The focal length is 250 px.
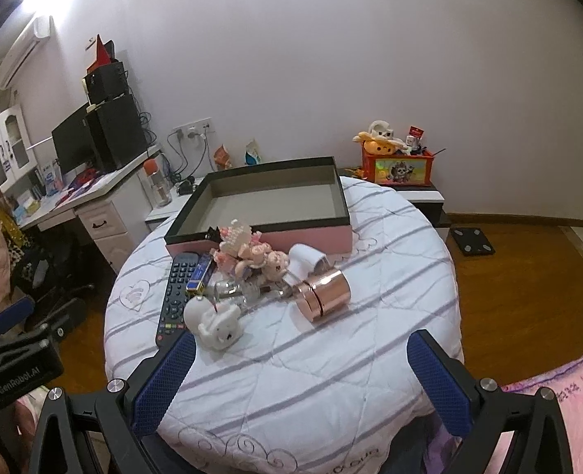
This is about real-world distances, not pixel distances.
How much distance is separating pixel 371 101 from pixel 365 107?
4.5cm

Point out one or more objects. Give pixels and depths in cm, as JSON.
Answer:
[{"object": "pink box", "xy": [263, 207], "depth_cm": 48.5}]

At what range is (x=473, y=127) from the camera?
1083 millimetres

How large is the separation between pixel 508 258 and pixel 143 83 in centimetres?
242.1

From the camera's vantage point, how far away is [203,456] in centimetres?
18.0

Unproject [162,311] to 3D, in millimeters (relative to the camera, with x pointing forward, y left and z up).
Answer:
(295, 172, -95)

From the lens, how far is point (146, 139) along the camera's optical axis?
4.147 feet

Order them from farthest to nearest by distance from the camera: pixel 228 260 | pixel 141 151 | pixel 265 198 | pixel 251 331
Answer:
pixel 141 151
pixel 265 198
pixel 228 260
pixel 251 331

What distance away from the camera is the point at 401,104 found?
109.7 cm

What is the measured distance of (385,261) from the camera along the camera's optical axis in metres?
0.330

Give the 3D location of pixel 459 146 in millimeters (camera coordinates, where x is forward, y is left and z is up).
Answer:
(1170, -958, 553)

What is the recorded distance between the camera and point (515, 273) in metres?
1.062

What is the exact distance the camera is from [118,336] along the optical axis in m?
0.286

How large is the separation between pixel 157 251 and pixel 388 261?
398 millimetres

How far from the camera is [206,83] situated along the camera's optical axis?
1103 millimetres

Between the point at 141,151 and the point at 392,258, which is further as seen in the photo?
the point at 141,151

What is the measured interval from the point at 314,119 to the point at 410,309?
46.11 inches

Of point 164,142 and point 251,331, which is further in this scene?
point 164,142
